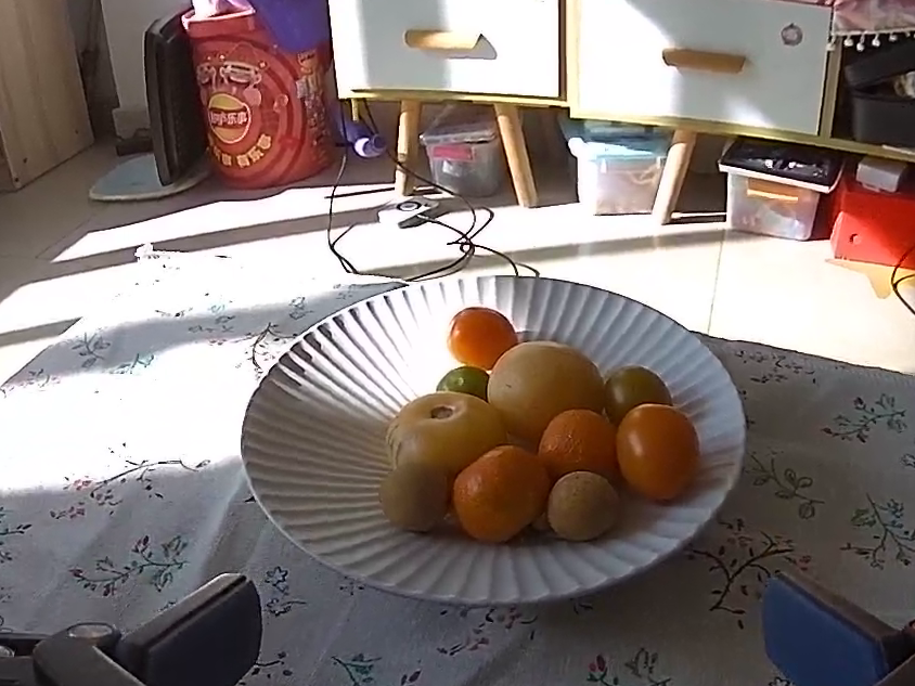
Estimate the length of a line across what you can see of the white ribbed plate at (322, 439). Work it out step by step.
True span ≈ 20.4 cm
Edges: (240, 439), (747, 439)
Span in pixels = 747 - 240 = 507 px
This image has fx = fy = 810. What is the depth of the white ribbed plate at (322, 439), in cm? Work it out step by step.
Depth = focal length × true span / span in pixels = 810 × 20.4 / 507 = 32.6 cm
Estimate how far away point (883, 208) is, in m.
1.095
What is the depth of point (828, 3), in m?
0.944
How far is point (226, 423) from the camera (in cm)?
37.8
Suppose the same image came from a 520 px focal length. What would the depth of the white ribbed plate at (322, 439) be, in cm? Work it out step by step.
Depth = focal length × true span / span in pixels = 520 × 20.4 / 507 = 20.9 cm
